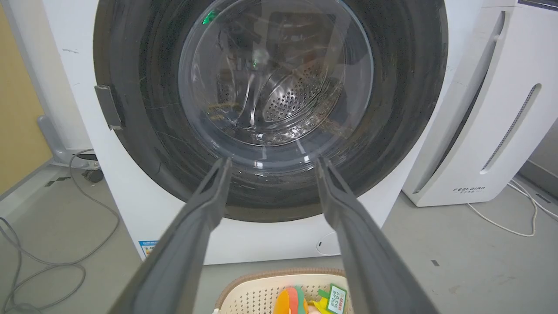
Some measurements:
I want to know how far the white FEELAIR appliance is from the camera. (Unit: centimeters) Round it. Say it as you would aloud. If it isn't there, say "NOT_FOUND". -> fifty-eight centimetres
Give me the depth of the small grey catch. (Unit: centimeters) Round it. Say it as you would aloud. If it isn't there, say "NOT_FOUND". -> twenty-eight centimetres
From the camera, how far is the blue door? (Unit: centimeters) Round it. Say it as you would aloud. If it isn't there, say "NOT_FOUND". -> NOT_FOUND
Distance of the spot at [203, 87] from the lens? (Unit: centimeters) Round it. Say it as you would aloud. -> thirty-five centimetres
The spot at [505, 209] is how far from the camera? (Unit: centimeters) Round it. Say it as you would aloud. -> eighty-three centimetres
